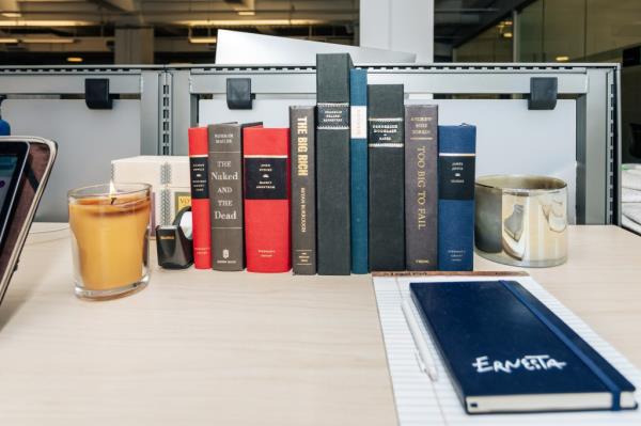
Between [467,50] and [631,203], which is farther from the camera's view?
[467,50]

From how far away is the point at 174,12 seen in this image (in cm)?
741

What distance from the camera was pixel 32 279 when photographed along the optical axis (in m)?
0.76

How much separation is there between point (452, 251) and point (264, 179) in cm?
31

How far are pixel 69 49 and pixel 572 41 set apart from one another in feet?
30.9

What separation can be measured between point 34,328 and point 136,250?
0.16m

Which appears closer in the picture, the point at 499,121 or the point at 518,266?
the point at 518,266

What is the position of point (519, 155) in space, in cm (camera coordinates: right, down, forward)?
(46, -13, 119)

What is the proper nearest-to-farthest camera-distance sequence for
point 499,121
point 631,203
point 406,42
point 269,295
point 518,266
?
point 269,295 → point 518,266 → point 499,121 → point 631,203 → point 406,42

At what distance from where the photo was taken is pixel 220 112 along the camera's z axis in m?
1.23

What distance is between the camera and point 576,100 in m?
1.17

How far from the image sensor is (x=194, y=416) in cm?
41

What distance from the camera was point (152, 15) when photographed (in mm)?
7398

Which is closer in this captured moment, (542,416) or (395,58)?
(542,416)

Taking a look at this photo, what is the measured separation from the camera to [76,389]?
447 millimetres

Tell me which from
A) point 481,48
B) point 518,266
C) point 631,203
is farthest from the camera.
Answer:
point 481,48

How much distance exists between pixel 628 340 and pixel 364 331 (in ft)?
0.90

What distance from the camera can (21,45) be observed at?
9.89 meters

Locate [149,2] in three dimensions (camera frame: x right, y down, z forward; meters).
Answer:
(-2.38, -2.92, 7.13)

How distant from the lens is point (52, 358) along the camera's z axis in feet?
1.67

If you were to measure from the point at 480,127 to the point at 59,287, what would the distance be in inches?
36.5

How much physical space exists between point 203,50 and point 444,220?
978 cm

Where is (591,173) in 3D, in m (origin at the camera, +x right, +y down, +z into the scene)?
(0.61, -0.09, 1.16)
